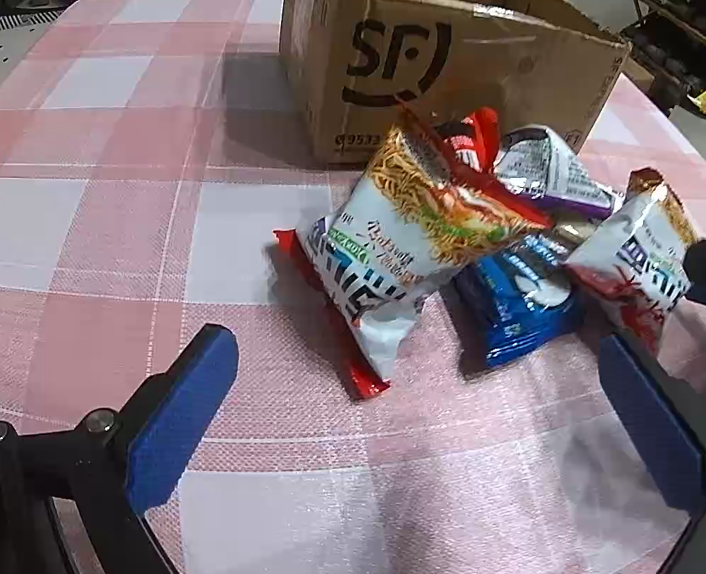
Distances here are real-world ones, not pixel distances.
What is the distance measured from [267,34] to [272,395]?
1.140ft

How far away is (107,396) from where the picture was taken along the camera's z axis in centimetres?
16.0

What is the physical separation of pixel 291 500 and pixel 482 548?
0.250 feet

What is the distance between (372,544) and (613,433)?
0.417ft

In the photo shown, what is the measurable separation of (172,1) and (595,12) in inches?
123.58

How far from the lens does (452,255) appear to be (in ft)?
0.528

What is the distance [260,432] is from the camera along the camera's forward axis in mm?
166

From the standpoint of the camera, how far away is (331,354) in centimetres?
19.3

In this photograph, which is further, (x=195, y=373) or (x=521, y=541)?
(x=521, y=541)

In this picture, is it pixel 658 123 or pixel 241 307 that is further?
pixel 658 123

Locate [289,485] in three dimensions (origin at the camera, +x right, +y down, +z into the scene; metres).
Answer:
(-0.026, 0.077, 0.155)

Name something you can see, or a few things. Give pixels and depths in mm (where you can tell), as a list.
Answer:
- brown cardboard SF box (431, 72): 208 mm
- flat blue foil packet (519, 301)
- crinkly white-and-orange noodle snack bag (409, 234): 163 mm
- pink checked tablecloth (78, 199): 218 mm

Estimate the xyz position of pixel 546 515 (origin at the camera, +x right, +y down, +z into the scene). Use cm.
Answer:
(7.7, 10.4, 15.8)

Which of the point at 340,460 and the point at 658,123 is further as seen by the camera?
the point at 658,123

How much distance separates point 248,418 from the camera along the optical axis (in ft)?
0.552

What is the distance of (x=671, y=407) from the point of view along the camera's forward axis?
7.1cm

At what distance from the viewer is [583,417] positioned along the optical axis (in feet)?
0.610

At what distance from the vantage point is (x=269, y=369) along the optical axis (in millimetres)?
183
